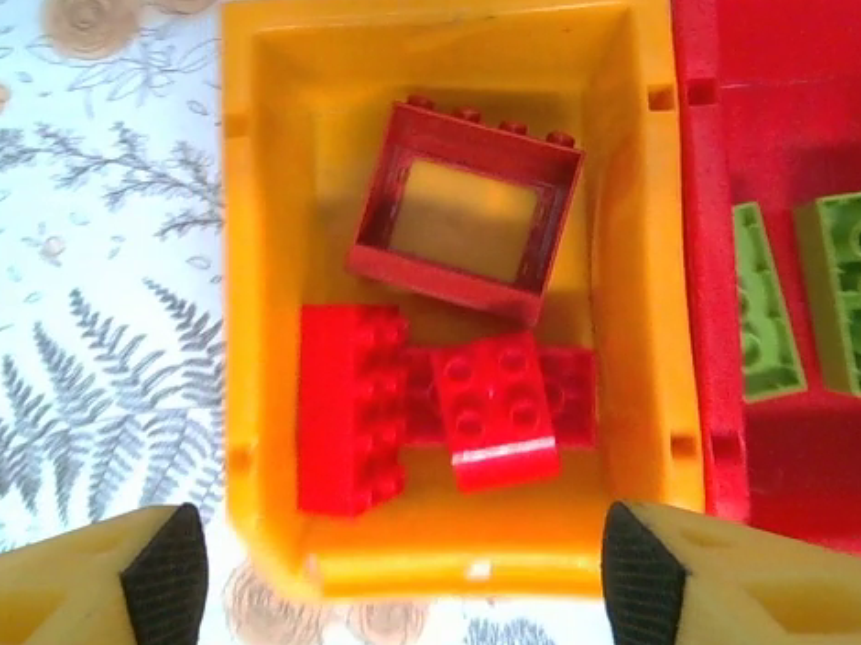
Imagine showing someone this image flipped left-to-right; which object would they see farther left, the square red brick at <499, 415> or the long red brick at <356, 407>?
Options: the square red brick | the long red brick
the square red brick
A bar sliding in from the left side of the image would reach which one last, the square red brick at <499, 415> or the long red brick at <356, 407>?
Options: the square red brick | the long red brick
the square red brick
